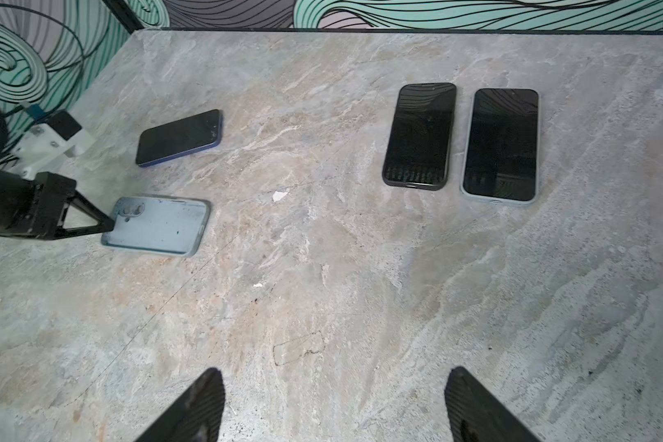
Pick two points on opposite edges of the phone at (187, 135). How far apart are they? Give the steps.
Physical size ≈ 15.3 cm
Endpoints: (137, 151), (222, 125)
Size in pixels = √((222 − 137)² + (151 − 125)²) = 89 px
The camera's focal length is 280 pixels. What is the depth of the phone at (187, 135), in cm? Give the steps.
Depth = focal length × physical size / size in pixels = 280 × 15.3 / 89 = 48.1 cm
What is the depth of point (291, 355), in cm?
28.2
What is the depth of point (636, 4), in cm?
35.0
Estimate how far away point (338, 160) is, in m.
0.369
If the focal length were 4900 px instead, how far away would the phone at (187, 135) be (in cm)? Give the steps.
Depth = focal length × physical size / size in pixels = 4900 × 15.3 / 89 = 842.4 cm
